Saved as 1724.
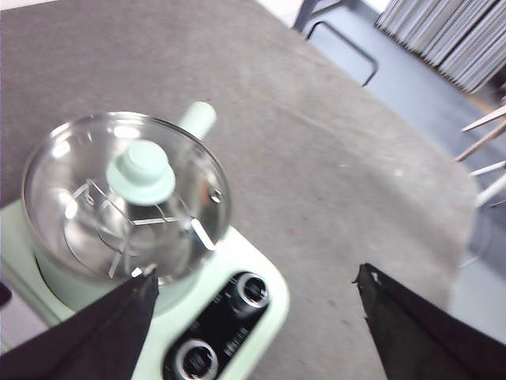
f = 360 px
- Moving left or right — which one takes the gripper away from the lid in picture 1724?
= right
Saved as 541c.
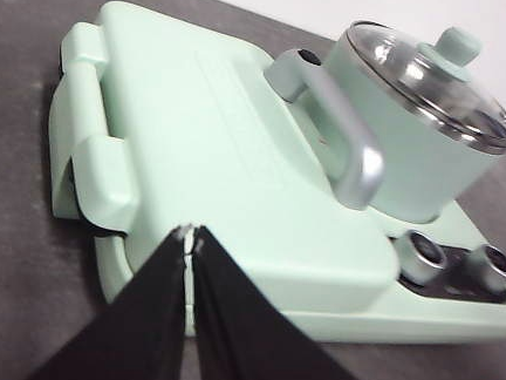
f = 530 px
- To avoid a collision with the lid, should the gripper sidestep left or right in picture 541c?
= left
